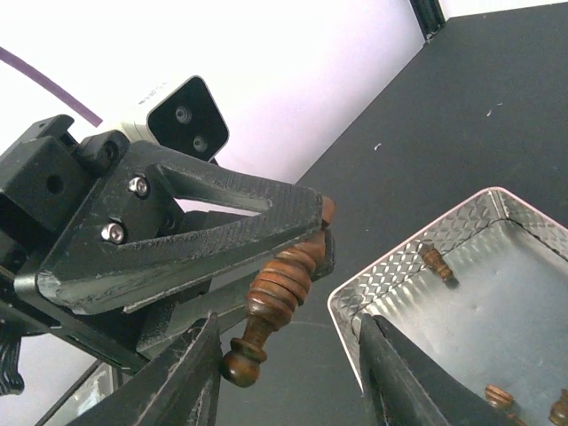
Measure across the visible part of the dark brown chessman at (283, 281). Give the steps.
True size: about 6.0 cm
Edges: (225, 378), (332, 201)
Size in pixels = sqrt((332 - 225)^2 + (378 - 201)^2) = 207 px
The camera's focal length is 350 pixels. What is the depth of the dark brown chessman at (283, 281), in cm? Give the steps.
Depth = focal length * true size / size in pixels = 350 * 6.0 / 207 = 10.1 cm
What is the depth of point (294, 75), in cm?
54.7
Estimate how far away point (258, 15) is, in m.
0.492
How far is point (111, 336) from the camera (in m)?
0.116
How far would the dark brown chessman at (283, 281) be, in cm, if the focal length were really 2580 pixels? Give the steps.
Depth = focal length * true size / size in pixels = 2580 * 6.0 / 207 = 74.8 cm
